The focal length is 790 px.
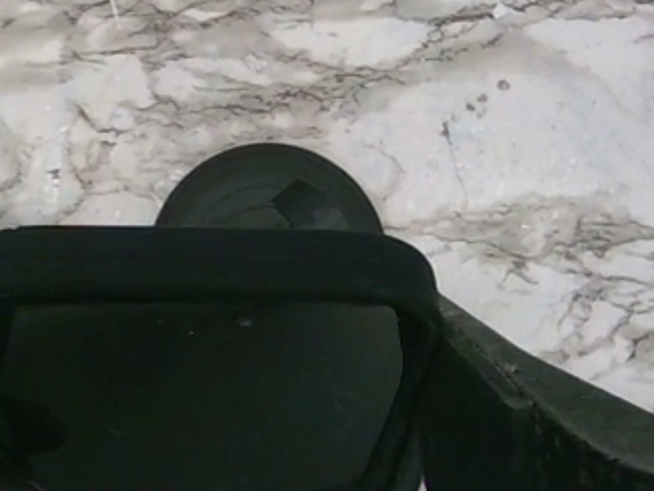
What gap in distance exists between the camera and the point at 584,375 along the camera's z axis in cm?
38.3

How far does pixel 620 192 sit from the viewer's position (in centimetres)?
38.9

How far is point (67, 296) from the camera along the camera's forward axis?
0.106 metres

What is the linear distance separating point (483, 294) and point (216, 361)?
0.909ft

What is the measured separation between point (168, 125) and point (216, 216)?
2.27 inches

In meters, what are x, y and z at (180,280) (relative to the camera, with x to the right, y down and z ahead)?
(-0.020, 0.005, 0.106)

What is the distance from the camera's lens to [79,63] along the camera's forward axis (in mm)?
386

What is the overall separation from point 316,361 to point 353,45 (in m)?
0.291

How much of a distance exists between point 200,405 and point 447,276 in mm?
266

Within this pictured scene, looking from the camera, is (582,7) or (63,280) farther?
(582,7)

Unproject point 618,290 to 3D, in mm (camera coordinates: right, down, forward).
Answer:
(134, 21, 385)

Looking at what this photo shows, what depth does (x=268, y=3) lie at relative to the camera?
15.38 inches

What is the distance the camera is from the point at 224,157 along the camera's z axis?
374 mm

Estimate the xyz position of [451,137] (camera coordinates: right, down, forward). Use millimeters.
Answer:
(59, -52, 388)

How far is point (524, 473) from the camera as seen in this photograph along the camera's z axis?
89 mm

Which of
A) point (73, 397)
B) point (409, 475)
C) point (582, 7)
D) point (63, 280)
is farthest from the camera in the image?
point (582, 7)

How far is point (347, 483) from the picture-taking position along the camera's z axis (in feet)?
0.498

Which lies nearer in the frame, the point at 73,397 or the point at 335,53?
the point at 73,397

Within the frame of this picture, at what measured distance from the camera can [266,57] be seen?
38.9cm

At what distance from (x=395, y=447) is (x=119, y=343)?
55 millimetres

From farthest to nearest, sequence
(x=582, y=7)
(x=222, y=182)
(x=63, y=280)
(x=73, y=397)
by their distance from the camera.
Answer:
(x=582, y=7) > (x=222, y=182) > (x=73, y=397) > (x=63, y=280)

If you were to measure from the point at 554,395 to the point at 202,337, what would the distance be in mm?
50
